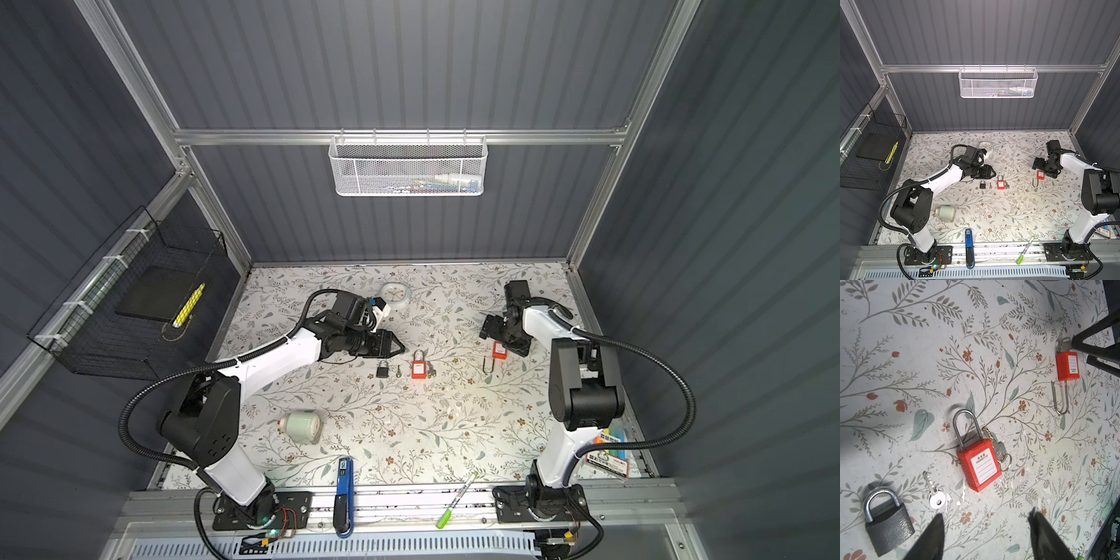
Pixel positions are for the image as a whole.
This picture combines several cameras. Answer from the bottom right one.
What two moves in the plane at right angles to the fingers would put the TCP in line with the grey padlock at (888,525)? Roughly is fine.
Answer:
left: 3 inches / down: 2 inches
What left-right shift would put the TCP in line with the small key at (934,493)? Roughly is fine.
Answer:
left: 2 inches
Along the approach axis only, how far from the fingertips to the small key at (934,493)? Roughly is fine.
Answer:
3 inches
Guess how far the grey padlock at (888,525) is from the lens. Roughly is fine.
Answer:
6 inches
